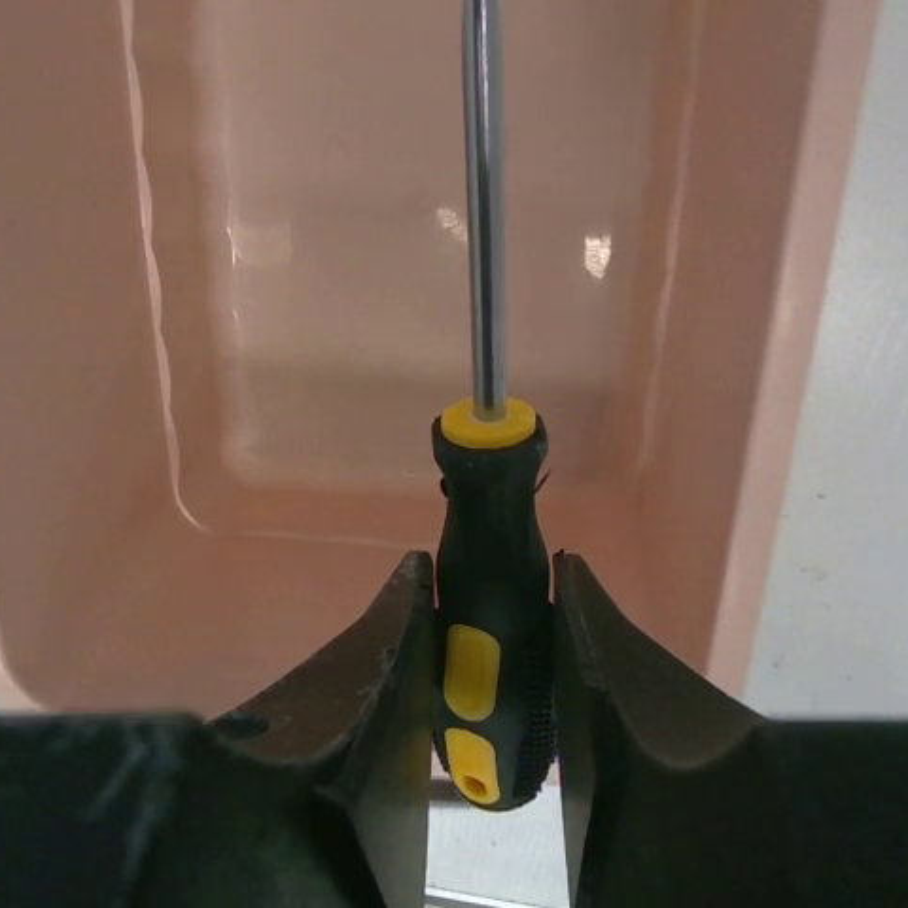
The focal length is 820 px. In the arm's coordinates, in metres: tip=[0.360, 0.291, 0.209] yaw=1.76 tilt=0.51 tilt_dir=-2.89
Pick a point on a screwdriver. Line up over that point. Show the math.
Screwdriver: at (492, 625)
Spot straight below the gripper: (499, 559)
Offset right in the image ≈ 0.000 m
Offset up in the image ≈ -0.002 m
Image right, in the arm's axes = (cos(yaw), sin(yaw)) = (cos(1.76), sin(1.76)) = (-0.188, 0.982)
Image up, in the arm's axes = (-sin(yaw), cos(yaw)) = (-0.982, -0.188)
Move = offset right × image right + offset up × image up = 0.000 × (-0.188, 0.982) + (-0.002) × (-0.982, -0.188) = (0.002, 0.000) m
New position = tip + move = (0.360, 0.291) + (0.002, 0.000) = (0.362, 0.291) m
Length of the move = √(0.002² + 0.000²) = 0.002 m
Lined up before the move (within 0.02 m)? 0.002 < 0.02, so yes
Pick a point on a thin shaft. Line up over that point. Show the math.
Thin shaft: at (481, 190)
Spot straight below the gripper: (499, 559)
Offset right in the image ≈ -0.002 m
Offset up in the image ≈ 0.065 m
Image right, in the arm's axes = (cos(yaw), sin(yaw)) = (cos(1.76), sin(1.76)) = (-0.188, 0.982)
Image up, in the arm's axes = (-sin(yaw), cos(yaw)) = (-0.982, -0.188)
Move = offset right × image right + offset up × image up = -0.002 × (-0.188, 0.982) + 0.065 × (-0.982, -0.188) = (-0.063, -0.014) m
New position = tip + move = (0.360, 0.291) + (-0.063, -0.014) = (0.297, 0.277) m
Length of the move = √((-0.063)² + (-0.014)²) = 0.065 m
Lined up before the move (within 0.02 m)? 0.065 ≥ 0.02, so no
